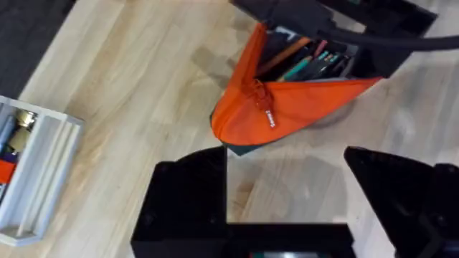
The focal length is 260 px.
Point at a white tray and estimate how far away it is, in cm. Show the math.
Position in the image: (33, 172)
Endpoints: (34, 241), (46, 109)
Apparent size = √((46 - 34)² + (241 - 109)²) = 133 px
Real size ≈ 18.7 cm
Distance = focal length · real size / apparent size = 260 · 18.7 / 133 = 36.6 cm
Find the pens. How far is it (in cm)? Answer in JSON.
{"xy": [308, 61], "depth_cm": 35.3}
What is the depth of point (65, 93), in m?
0.423
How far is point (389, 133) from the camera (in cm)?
35.9
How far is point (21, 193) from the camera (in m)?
0.368
